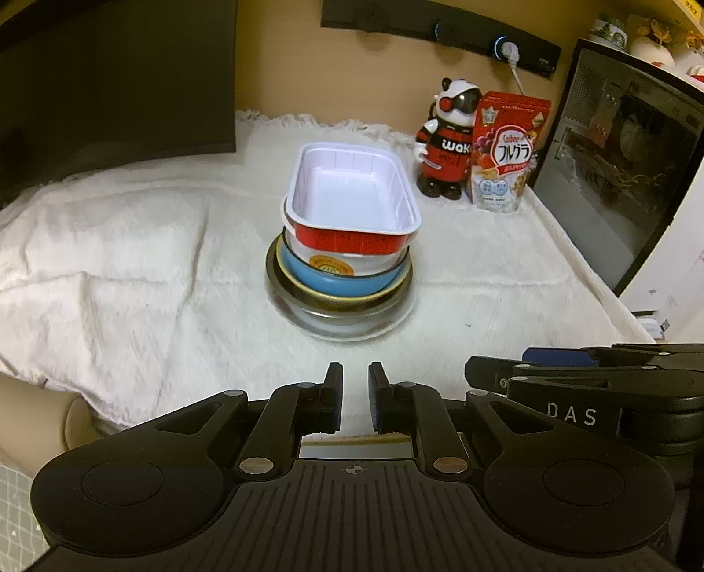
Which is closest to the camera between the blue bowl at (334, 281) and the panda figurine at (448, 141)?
The blue bowl.
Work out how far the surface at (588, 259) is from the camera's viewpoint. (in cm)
48.7 centimeters.
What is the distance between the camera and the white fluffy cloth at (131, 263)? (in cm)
40.7 centimeters.
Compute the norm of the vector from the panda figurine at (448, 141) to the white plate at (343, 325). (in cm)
40.5 centimeters.
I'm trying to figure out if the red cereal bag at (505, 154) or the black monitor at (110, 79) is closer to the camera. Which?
The black monitor.
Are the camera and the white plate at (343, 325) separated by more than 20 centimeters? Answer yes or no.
Yes.
